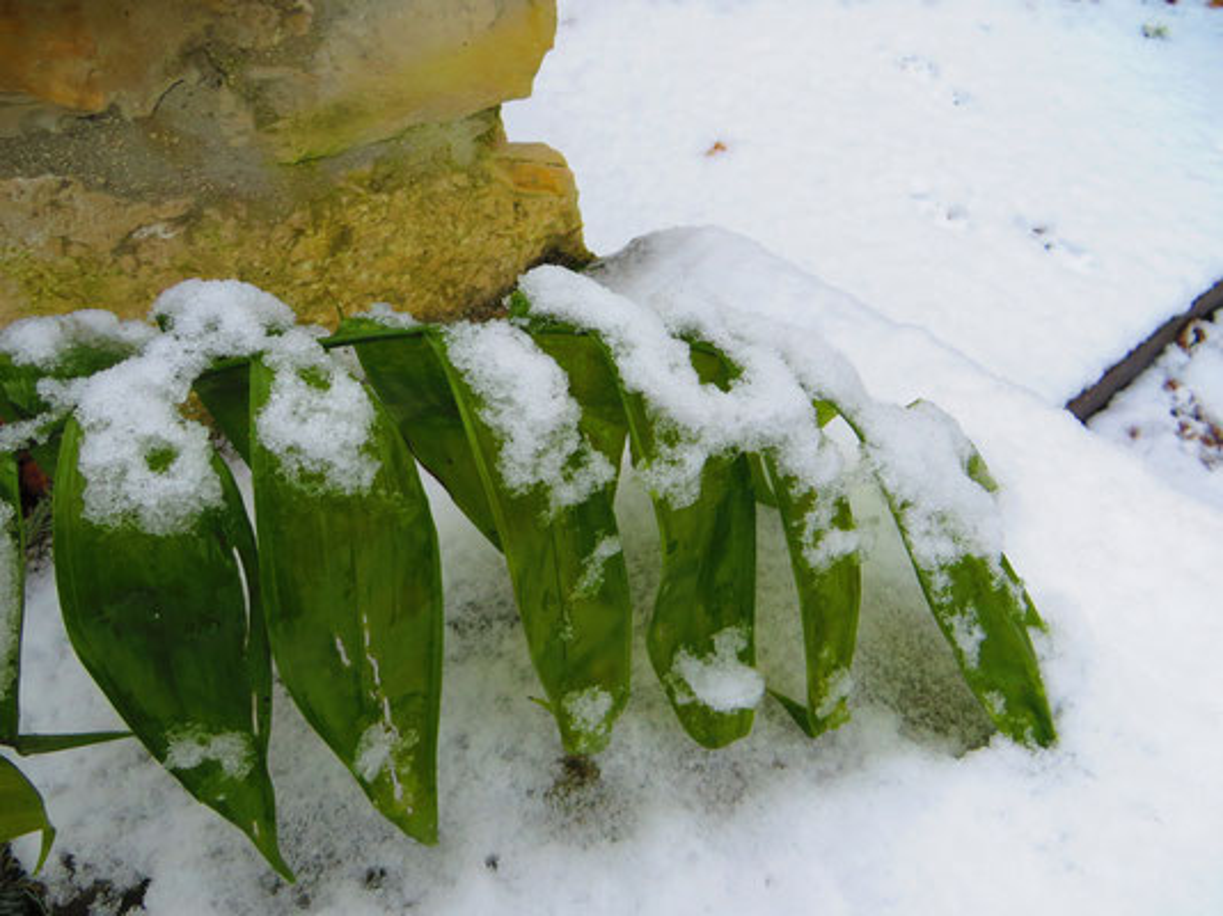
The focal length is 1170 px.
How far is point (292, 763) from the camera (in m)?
0.34
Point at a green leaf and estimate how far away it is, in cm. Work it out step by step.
Location: (356, 614)
Endpoints: (259, 362), (411, 834)
Span in pixels = √((411 - 259)² + (834 - 362)²) = 496 px
Actual span ≈ 12.0 cm
Distance from the camera = focal length · actual span / span in pixels = 1170 · 12.0 / 496 = 28.3 cm
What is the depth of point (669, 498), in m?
0.30
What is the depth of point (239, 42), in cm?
39.9
